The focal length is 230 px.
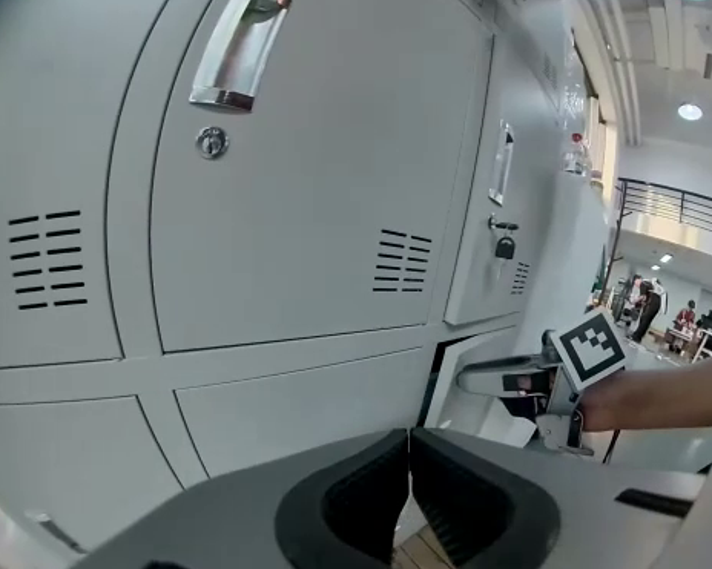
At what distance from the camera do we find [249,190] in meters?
0.153

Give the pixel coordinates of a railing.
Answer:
(683, 207)

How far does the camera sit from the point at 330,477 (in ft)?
0.175

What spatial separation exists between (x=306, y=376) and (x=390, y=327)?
101 millimetres

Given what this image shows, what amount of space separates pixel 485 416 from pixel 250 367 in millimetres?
557

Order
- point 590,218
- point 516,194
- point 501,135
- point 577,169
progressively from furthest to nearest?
point 577,169
point 590,218
point 516,194
point 501,135

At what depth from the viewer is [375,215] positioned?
0.668ft

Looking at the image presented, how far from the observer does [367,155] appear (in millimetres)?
186

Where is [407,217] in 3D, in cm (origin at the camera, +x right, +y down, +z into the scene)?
(4.8, -6.7, 22.0)

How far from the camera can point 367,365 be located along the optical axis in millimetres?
239

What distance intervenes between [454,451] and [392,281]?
0.179 m

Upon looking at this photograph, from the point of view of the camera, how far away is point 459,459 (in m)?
0.056

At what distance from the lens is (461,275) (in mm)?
268

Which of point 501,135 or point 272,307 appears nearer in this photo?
point 272,307

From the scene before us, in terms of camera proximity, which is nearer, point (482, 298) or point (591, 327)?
point (591, 327)

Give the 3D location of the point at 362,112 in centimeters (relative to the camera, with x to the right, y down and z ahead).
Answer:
(0.1, -14.2, 17.4)

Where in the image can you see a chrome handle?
(238,45)

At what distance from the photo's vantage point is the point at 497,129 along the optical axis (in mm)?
230

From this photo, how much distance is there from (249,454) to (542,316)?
1.919 feet
